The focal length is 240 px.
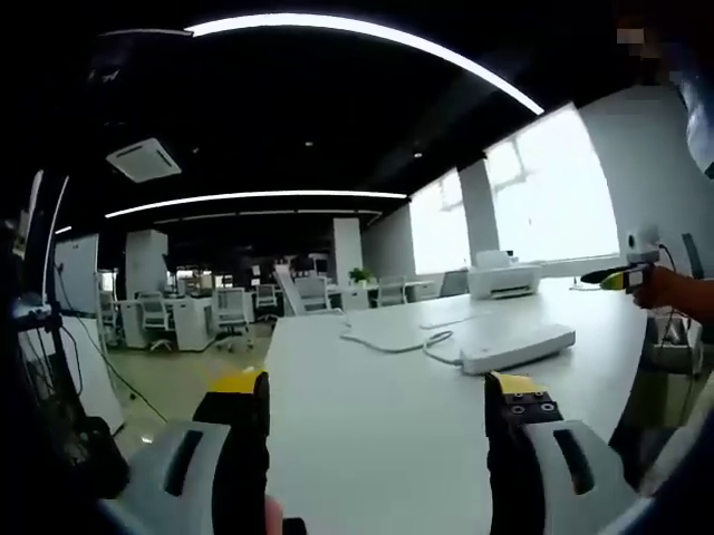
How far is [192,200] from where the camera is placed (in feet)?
10.303

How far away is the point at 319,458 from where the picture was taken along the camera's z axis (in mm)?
159

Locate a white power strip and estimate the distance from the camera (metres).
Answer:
(517, 348), 0.302 metres

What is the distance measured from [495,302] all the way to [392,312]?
19.53 inches

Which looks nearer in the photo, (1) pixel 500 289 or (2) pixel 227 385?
(2) pixel 227 385

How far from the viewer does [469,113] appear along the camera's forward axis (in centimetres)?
219.3

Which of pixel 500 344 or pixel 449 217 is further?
pixel 449 217

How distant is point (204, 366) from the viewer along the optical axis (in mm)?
1997

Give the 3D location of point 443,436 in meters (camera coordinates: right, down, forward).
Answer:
(0.070, 0.167, 0.181)

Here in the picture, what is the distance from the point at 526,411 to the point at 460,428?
16.8 centimetres

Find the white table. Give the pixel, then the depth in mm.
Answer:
(369,446), 180 mm

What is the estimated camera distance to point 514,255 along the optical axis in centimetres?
267.2

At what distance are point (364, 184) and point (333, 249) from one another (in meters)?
1.993

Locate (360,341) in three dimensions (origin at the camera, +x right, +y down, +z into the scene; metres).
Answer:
(-0.031, 0.191, 0.587)

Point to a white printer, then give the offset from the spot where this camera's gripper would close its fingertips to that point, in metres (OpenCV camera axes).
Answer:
[504, 276], offset (0.711, -0.001, 0.996)

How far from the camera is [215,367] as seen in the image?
2031 millimetres

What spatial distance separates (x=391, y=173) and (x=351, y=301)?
2282 mm

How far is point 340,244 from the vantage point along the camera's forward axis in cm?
568.9

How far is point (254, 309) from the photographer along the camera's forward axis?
4857 mm

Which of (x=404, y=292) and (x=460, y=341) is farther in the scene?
(x=404, y=292)
